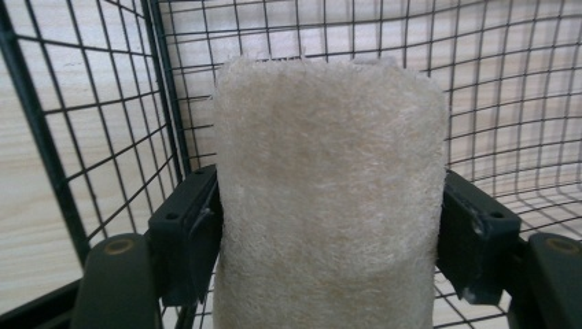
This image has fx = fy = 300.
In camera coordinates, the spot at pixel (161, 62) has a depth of 5 inches.
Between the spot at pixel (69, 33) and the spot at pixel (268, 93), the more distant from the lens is the spot at pixel (69, 33).
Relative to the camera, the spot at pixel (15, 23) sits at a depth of 5 inches.
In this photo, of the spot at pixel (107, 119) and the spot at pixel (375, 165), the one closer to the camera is the spot at pixel (375, 165).
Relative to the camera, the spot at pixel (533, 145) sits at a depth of 6 inches.
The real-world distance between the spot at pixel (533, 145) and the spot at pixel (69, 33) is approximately 9 inches.
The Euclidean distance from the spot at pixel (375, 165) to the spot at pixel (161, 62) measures 4 inches.
